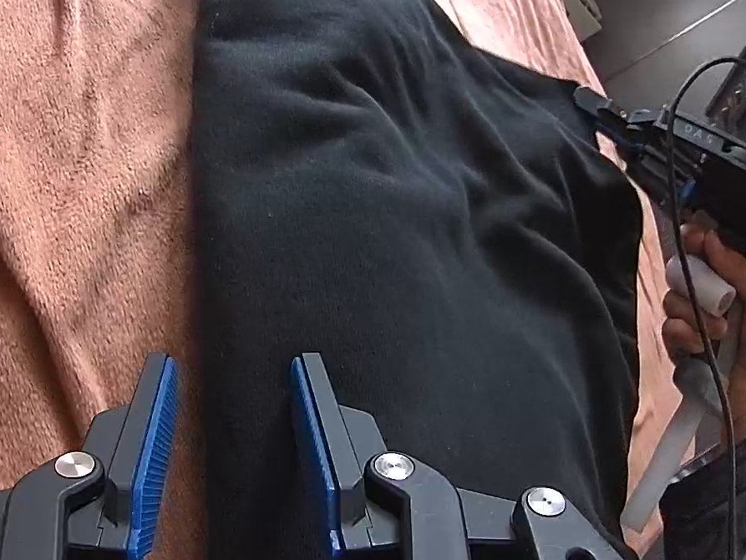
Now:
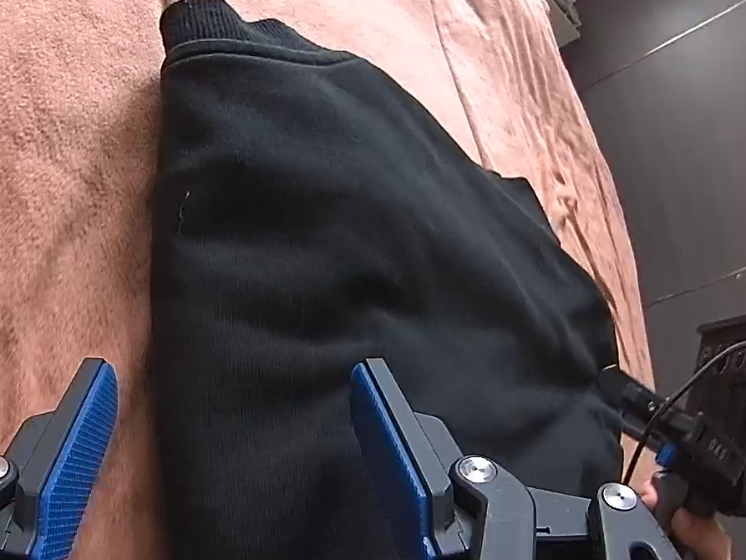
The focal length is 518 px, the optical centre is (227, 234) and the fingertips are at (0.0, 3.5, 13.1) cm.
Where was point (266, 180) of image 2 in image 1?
[281, 4]
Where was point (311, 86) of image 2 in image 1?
out of view
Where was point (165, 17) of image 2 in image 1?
out of view
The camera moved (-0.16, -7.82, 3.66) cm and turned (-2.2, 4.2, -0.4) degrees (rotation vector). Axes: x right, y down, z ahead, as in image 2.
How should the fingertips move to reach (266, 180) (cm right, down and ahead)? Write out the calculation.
Same point in image 1: (281, 4)
Lens distortion: too large to triangulate
Estimated depth ≈ 14.1 cm
Right of the camera = (x − centre x) × depth ÷ focal length = (266 − 227) × 14.1 ÷ 518 = 1.1 cm
Down from the camera = (y − centre y) × depth ÷ focal length = (180 − 234) × 14.1 ÷ 518 = -1.5 cm
From the fingertips = (right, down, depth) − fingertips = (1.1, -1.5, 14.1) − (0.0, 3.5, 13.1) = (1.1, -5.0, 1.0) cm
Between the fingers? no
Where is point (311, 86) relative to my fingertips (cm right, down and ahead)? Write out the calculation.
Same point in image 1: out of view, so can't triangulate
Estimated depth ≈ 15.8 cm
Right of the camera ≈ 2.7 cm
Down from the camera ≈ -4.7 cm
From the fingertips = (right, down, depth) − fingertips = (2.7, -4.7, 15.8) − (0.0, 3.5, 13.1) = (2.7, -8.2, 2.7) cm
Between the fingers? no
